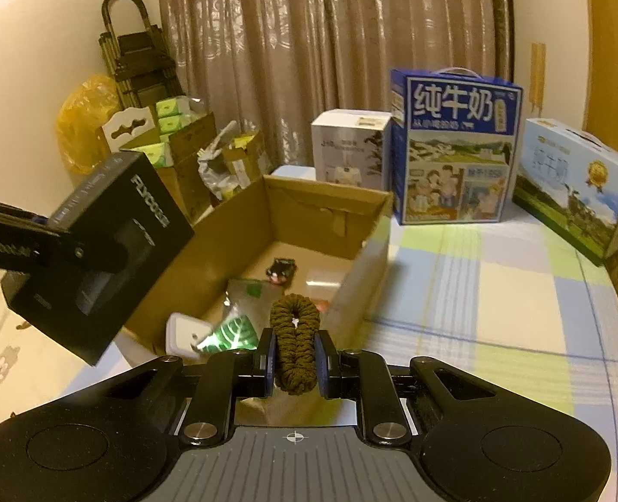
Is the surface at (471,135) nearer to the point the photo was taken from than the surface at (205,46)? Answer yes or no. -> Yes.
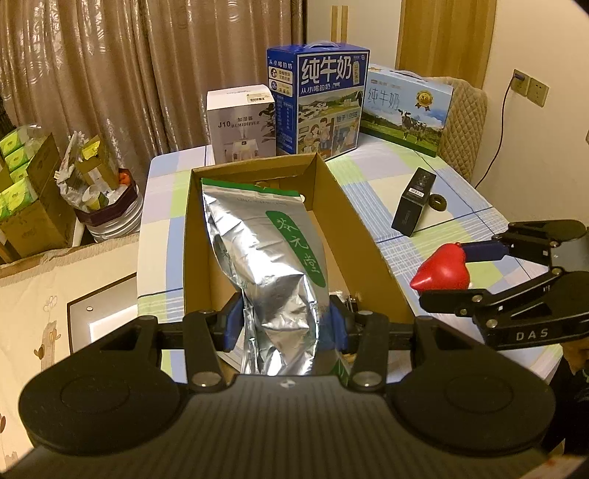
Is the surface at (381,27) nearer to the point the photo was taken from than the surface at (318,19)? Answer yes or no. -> Yes.
